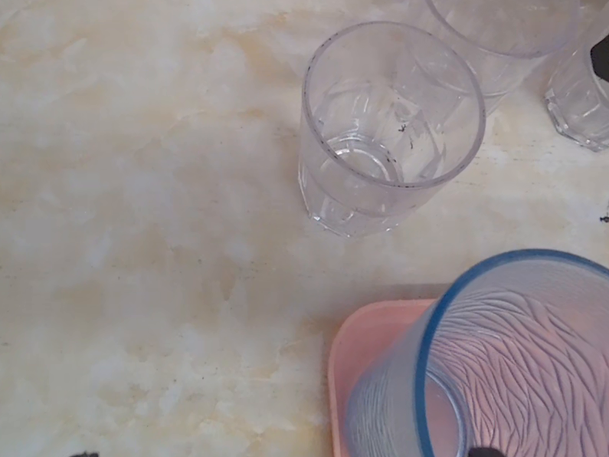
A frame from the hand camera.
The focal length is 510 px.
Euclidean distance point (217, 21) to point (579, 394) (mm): 286
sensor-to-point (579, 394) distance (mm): 190
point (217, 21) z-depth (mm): 340
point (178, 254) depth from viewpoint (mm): 284
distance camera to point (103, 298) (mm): 271
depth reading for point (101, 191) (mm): 290
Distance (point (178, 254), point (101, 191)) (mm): 58
